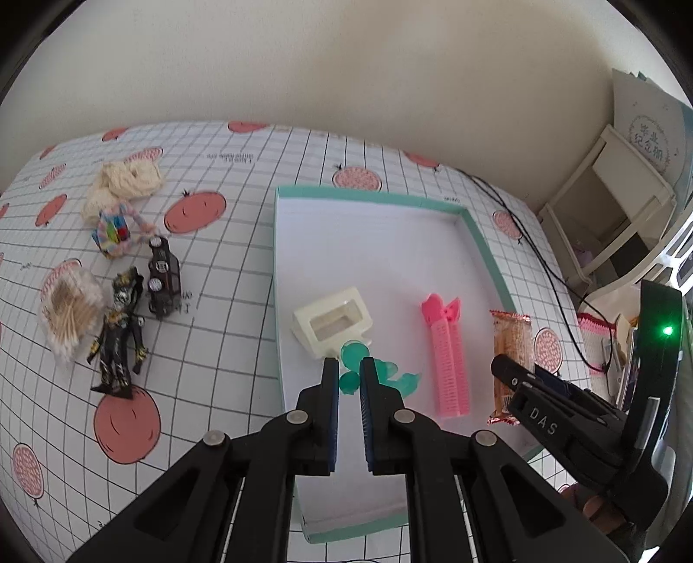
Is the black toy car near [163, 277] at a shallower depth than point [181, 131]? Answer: yes
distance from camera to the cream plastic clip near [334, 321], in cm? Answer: Around 18.8 cm.
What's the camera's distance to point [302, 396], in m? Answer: Somewhere near 0.089 m.
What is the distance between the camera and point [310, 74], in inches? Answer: I'd say 12.5 in.
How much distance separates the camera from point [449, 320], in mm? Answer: Approximately 214 mm.
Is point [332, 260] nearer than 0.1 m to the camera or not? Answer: no
